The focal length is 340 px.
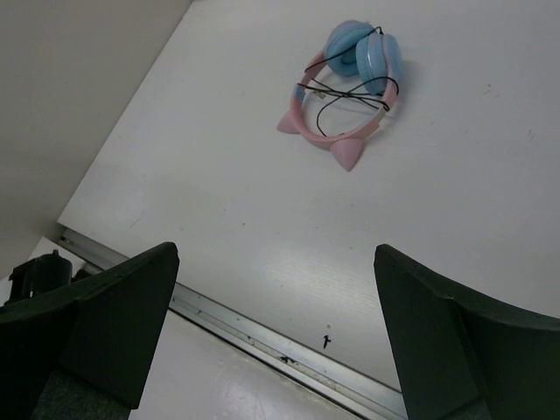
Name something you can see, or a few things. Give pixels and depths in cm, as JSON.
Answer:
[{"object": "headphones", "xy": [367, 60], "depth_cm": 48.6}]

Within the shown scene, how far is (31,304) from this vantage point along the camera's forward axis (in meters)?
0.082

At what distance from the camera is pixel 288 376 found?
421mm

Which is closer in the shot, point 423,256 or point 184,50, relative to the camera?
point 423,256

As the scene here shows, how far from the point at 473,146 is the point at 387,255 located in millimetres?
380

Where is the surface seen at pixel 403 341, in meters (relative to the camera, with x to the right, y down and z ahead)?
(0.039, 0.045, 0.113)

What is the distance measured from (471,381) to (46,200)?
2.954 feet

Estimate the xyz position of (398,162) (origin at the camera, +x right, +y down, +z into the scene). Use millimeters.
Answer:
(154, -63, 478)

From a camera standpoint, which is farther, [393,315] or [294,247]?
[294,247]

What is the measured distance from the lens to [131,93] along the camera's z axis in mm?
874

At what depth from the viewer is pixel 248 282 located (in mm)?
500

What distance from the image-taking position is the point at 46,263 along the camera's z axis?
0.508 meters

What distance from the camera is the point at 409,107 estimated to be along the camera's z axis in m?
0.508

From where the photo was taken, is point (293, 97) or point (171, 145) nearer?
point (293, 97)

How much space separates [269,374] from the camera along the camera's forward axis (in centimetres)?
42.4

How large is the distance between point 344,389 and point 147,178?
546 mm

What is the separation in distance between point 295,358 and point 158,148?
1.726 ft

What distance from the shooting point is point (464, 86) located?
483 millimetres
